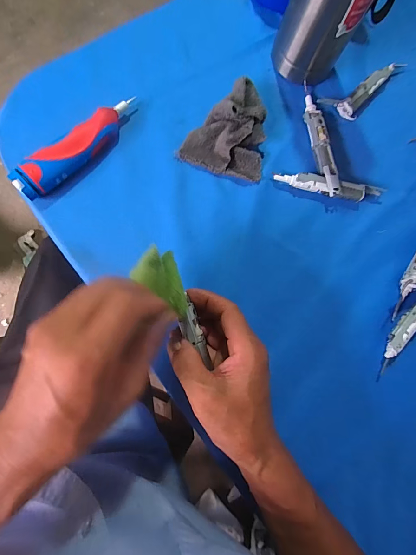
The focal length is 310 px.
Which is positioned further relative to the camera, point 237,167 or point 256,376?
point 237,167

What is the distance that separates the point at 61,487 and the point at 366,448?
1.013 feet

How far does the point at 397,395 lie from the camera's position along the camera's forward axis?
0.343 meters

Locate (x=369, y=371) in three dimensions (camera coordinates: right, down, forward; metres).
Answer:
(0.179, 0.104, 0.339)

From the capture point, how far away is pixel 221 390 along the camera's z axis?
244 mm

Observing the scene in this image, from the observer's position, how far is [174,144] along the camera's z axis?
0.354m

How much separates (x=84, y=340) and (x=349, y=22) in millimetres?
383

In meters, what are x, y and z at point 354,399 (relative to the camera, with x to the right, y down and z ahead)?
(0.160, 0.134, 0.337)

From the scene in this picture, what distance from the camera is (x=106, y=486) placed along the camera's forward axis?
30.3 centimetres

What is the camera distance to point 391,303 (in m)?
0.348

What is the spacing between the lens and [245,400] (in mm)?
242

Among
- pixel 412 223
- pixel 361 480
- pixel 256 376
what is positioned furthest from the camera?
pixel 412 223

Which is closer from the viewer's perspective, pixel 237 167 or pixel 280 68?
pixel 237 167

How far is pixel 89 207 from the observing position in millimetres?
331

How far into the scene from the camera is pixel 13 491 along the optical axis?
186 mm

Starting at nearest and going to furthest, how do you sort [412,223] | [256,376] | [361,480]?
[256,376], [361,480], [412,223]

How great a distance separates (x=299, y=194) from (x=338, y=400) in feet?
0.776

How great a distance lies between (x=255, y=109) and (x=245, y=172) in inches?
2.58

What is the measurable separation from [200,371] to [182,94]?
0.314m

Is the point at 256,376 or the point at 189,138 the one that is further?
the point at 189,138

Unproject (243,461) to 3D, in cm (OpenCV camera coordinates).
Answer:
(2.8, 14.5, 24.3)

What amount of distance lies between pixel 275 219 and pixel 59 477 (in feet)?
1.103

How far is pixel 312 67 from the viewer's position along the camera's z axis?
36.7 cm
